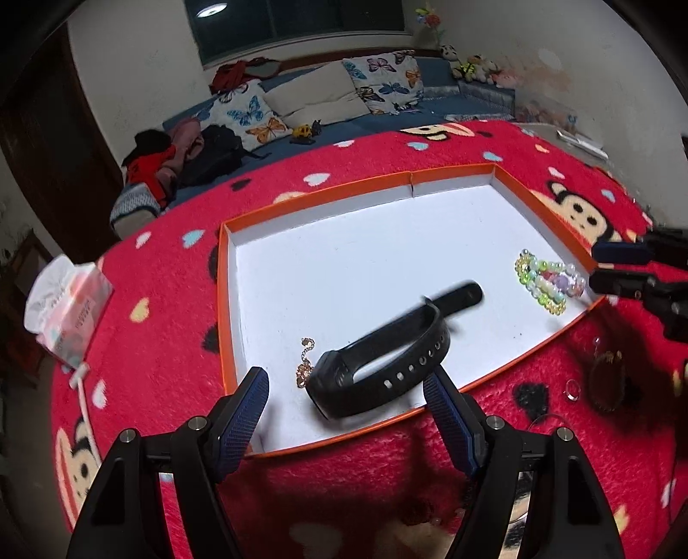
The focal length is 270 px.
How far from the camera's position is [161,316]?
208 millimetres

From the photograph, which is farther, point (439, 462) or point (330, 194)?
point (330, 194)

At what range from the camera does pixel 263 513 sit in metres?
0.114

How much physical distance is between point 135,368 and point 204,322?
0.088 metres

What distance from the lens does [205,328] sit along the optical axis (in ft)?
0.638

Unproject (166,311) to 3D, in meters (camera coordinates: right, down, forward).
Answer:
(-0.170, 0.012, 0.211)

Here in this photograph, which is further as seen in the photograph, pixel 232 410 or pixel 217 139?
pixel 217 139

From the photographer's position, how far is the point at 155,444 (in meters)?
0.062

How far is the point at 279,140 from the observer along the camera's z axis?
125.4cm

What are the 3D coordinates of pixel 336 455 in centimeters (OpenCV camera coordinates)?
(-0.4, 8.9, 13.3)

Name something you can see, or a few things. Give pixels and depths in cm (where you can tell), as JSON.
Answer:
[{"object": "small gold chain", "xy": [304, 366]}, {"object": "tissue pack", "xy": [64, 310]}, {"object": "orange-rimmed tray", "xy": [313, 196], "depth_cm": 22.3}, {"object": "black wristband", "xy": [387, 357]}]

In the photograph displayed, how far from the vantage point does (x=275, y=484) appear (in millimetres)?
125

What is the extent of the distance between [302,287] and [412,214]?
0.125 meters

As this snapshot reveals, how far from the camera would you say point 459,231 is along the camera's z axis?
0.718 feet

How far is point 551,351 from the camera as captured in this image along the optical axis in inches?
5.87

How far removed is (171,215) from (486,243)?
405mm

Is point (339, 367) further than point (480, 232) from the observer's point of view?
No

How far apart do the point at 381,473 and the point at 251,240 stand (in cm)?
21.5
